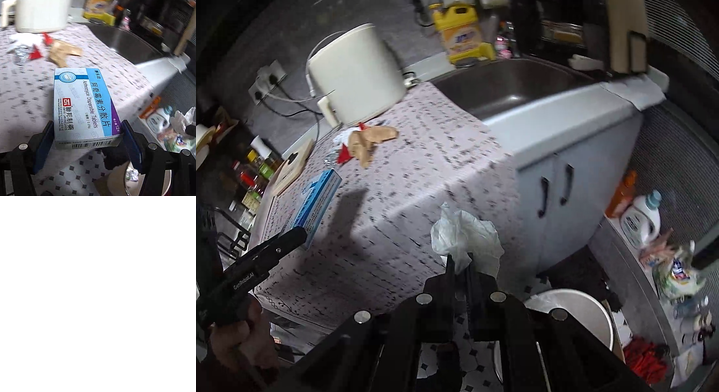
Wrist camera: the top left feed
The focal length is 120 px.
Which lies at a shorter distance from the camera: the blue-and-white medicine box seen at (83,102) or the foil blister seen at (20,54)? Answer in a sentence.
It's the blue-and-white medicine box.
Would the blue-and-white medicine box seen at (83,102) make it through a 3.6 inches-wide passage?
Yep.
